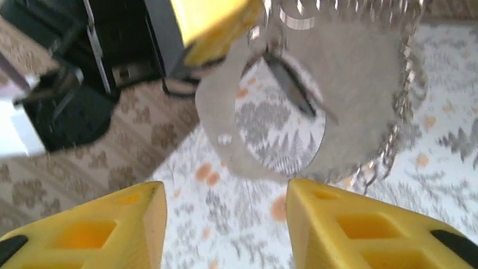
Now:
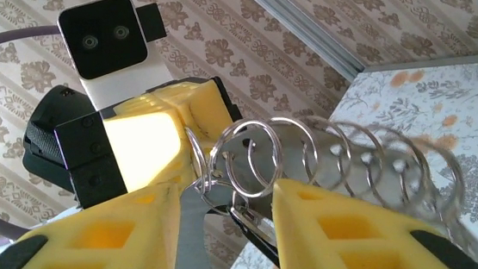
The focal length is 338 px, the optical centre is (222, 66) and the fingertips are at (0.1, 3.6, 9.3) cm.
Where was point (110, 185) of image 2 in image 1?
[130, 42]
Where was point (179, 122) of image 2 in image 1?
out of view
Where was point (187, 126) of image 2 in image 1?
out of view
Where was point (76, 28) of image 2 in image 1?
out of view
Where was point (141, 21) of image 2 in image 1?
out of view
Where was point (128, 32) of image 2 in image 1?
out of view
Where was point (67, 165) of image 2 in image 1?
[94, 17]
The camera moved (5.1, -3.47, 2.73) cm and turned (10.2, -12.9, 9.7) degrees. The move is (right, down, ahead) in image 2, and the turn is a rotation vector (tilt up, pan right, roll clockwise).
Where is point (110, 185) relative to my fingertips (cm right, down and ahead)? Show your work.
Same point in image 1: (130, 42)
Lens distortion: small
Without the rotation = (130, 42) rotated by (-10.2, 12.9, -9.7) degrees = (210, 111)
Parallax in x = 210 - 110 = 100 px
Pixels from centre = 210 - 222 = -12 px
Depth = (focal length * move right - pixels from centre * move ahead) / parallax = (338 * 5.1 - (-12) * 2.73) / 100 = (1723.8 - (-32.76)) / 100 = 1756.56 / 100 = 17.6 cm
Right of the camera = (x - centre x) * depth / focal length = (110 - 222) * 17.6 / 338 = -5.8 cm
Down from the camera = (y - centre y) * depth / focal length = (185 - 66) * 17.6 / 338 = 6.2 cm
From the fingertips = (right, down, depth) - fingertips = (-5.8, 6.2, 17.6) - (0.1, 3.6, 9.3) = (-5.9, 2.6, 8.3) cm
Is that point where the fingertips would close? no
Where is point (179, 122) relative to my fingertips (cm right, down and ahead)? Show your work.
Same point in image 1: out of view, so can't triangulate
Depth ~ 11.7 cm
Right of the camera = (x - centre x) * depth / focal length = (179 - 222) * 11.7 / 338 = -1.5 cm
Down from the camera = (y - centre y) * depth / focal length = (122 - 66) * 11.7 / 338 = 1.9 cm
From the fingertips = (right, down, depth) - fingertips = (-1.5, 1.9, 11.7) - (0.1, 3.6, 9.3) = (-1.6, -1.7, 2.4) cm
Is that point where the fingertips would close? no
